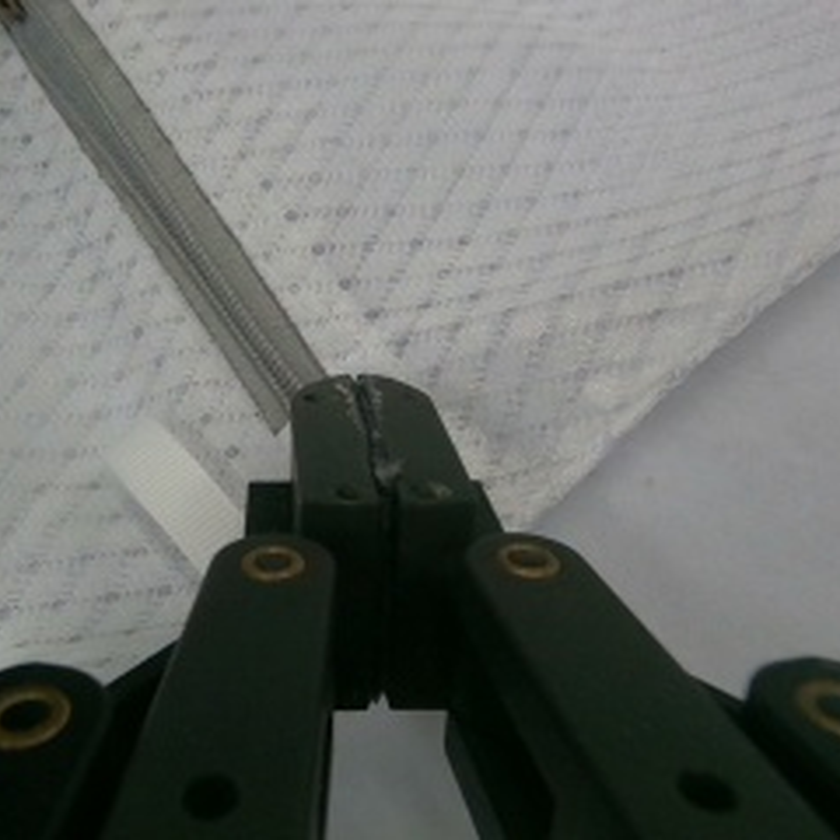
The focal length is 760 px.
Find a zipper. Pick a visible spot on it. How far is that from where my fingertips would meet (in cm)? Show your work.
Where the fingertips would meet: at (370, 463), depth ≈ 11.2 cm
Zipper: at (85, 85), depth ≈ 14.1 cm
Ahead = object depth - fingertip depth = 14.1 - 11.2 = 2.9 cm
Right of the fingertips ≈ -5.1 cm
Down from the fingertips ≈ -6.9 cm
Total distance = sqrt(ahead^2 + right^2 + down^2) = sqrt(2.9^2 + (-5.1)^2 + (-6.9)^2) = 9.1 cm
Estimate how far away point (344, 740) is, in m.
0.098
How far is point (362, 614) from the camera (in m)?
0.076
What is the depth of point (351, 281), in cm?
10.9
